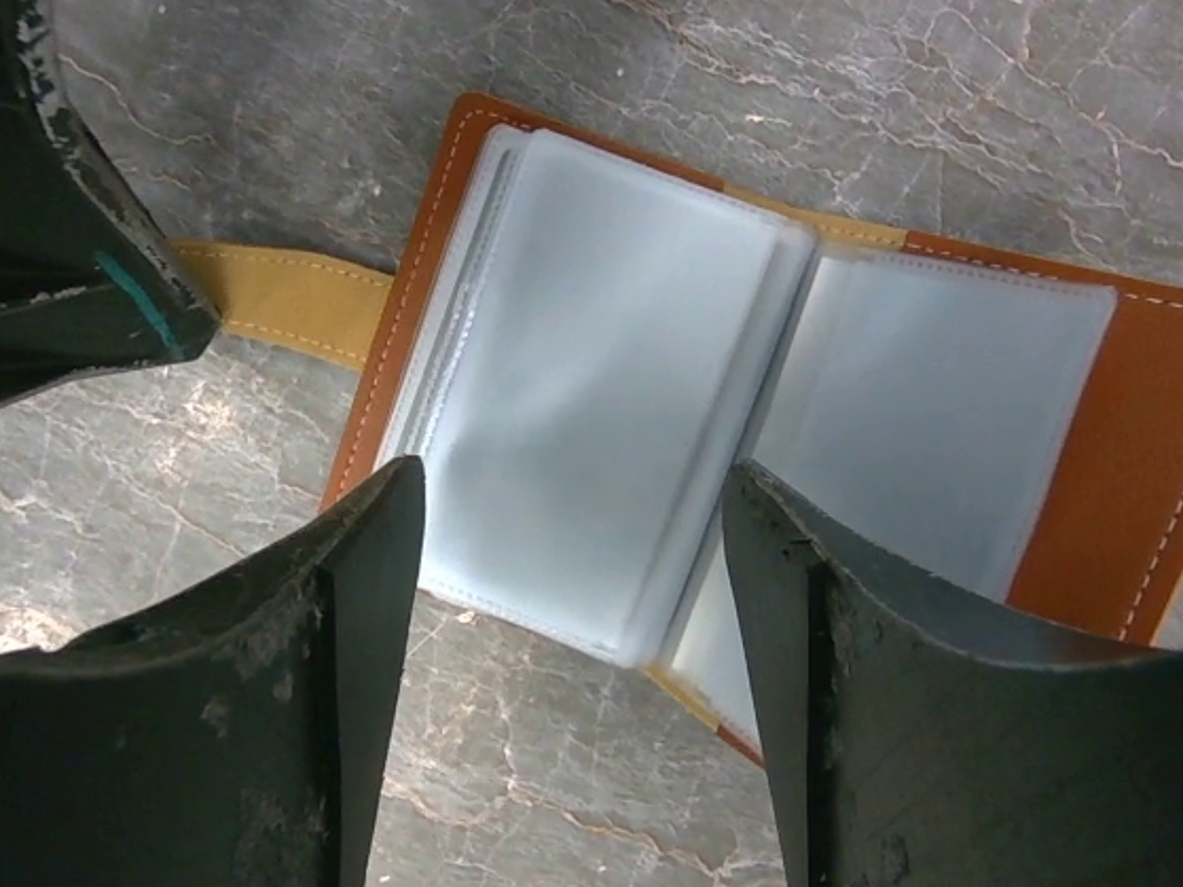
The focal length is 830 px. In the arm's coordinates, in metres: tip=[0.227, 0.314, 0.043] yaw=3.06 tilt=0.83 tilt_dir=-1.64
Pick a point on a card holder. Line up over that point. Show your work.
Card holder: pixel (1162, 443)
Going straight down, the gripper lands at: (572, 466)
Gap right in the image ≈ 0.090 m
Gap up in the image ≈ 0.009 m
Image right, in the arm's axes = (cos(yaw), sin(yaw)) = (cos(3.06), sin(3.06)) = (-0.997, 0.082)
Image up, in the arm's axes = (-sin(yaw), cos(yaw)) = (-0.082, -0.997)
Move = gap right × image right + gap up × image up = 0.090 × (-0.997, 0.082) + 0.009 × (-0.082, -0.997) = (-0.090, -0.002) m
New position = tip + move = (0.227, 0.314) + (-0.090, -0.002) = (0.137, 0.312) m
Length of the move = √((-0.090)² + (-0.002)²) = 0.090 m
Lined up already (within 0.02 m)? 0.090 ≥ 0.02, so no
